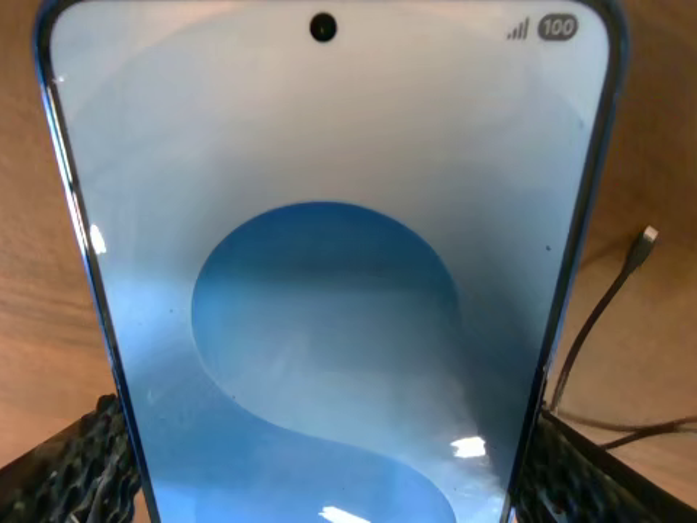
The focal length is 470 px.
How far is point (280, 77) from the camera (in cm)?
6.5
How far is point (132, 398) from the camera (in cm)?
8.5
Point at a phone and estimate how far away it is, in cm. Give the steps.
Pixel: (331, 154)
Opposite edges: (86, 261), (575, 261)
Apparent size = 575 − 86 = 489 px
Real size ≈ 7.8 cm
Depth = focal length × real size ÷ apparent size = 470 × 7.8 ÷ 489 = 7.5 cm
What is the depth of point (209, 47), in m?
0.06
